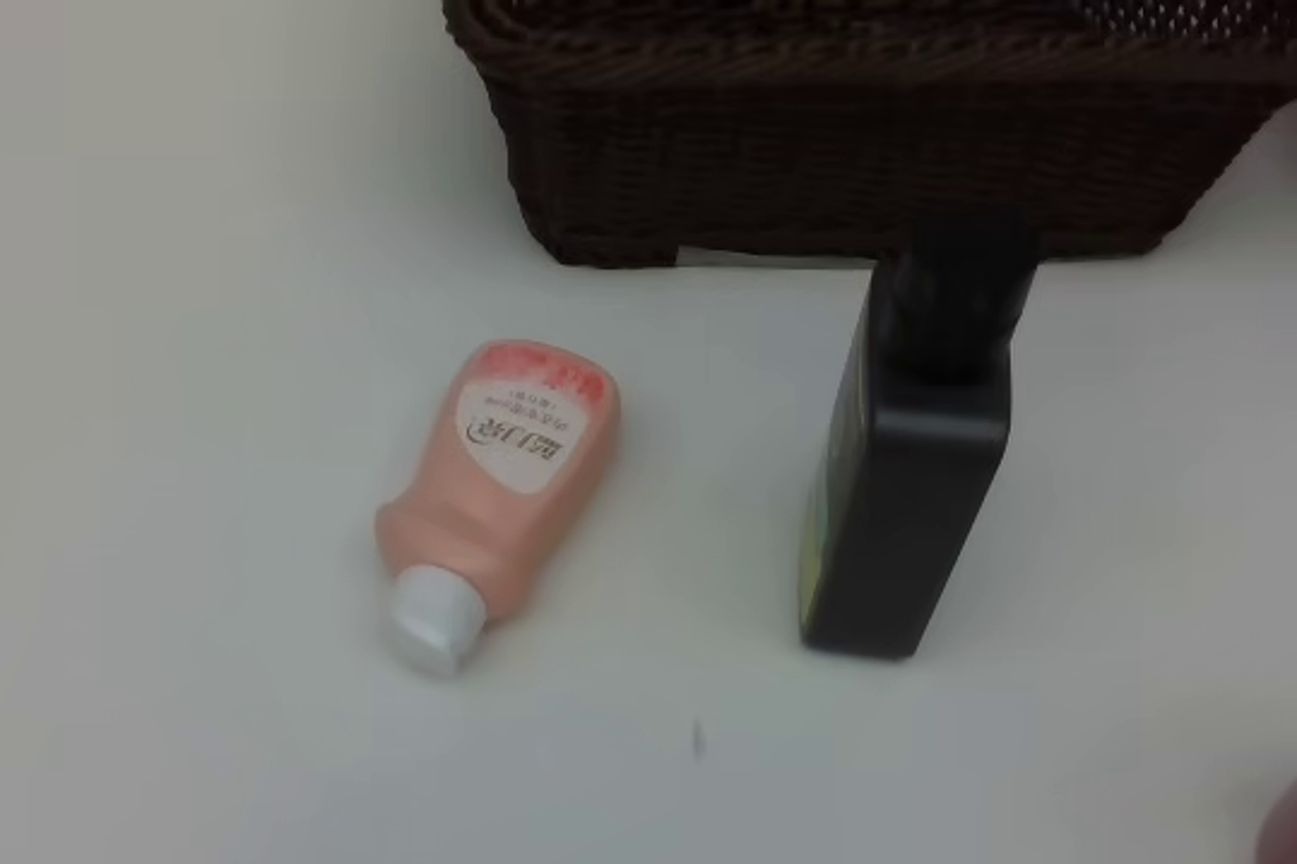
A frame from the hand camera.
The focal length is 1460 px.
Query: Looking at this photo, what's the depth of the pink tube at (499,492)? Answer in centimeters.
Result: about 42.7 cm
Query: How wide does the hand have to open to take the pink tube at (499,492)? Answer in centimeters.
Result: about 4.8 cm
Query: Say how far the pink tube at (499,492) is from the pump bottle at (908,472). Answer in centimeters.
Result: about 12.4 cm
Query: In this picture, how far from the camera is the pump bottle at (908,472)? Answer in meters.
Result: about 0.356 m
